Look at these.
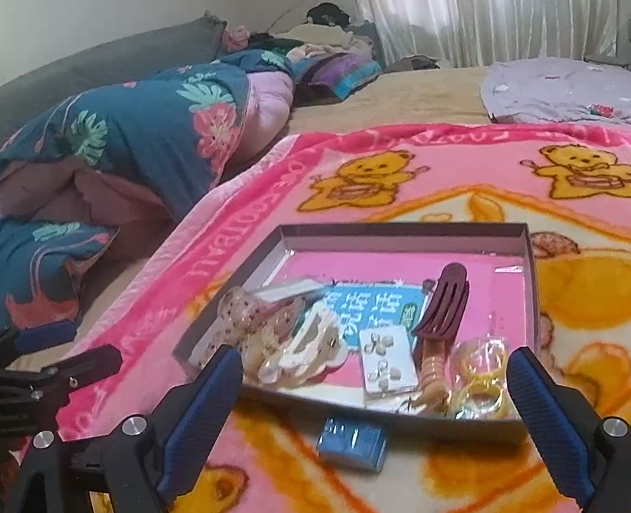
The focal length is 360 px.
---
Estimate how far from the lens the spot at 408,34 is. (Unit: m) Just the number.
2.297
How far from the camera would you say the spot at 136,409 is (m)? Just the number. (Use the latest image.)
0.316
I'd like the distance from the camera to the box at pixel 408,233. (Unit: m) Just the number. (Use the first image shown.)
0.394
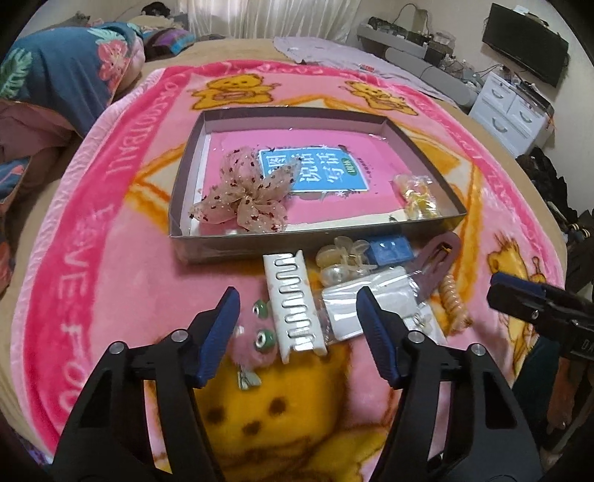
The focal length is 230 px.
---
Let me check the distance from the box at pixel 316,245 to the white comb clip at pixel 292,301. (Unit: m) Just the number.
0.059
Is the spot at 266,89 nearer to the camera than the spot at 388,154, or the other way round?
spot at 388,154
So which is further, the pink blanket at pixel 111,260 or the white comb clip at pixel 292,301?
pink blanket
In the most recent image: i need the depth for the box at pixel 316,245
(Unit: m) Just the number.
0.184
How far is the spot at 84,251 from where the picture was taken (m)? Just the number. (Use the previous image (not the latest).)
0.526
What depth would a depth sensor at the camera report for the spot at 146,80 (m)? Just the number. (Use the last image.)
0.394
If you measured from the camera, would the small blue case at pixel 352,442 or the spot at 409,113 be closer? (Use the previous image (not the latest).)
small blue case at pixel 352,442
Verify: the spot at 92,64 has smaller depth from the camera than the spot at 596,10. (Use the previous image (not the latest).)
yes
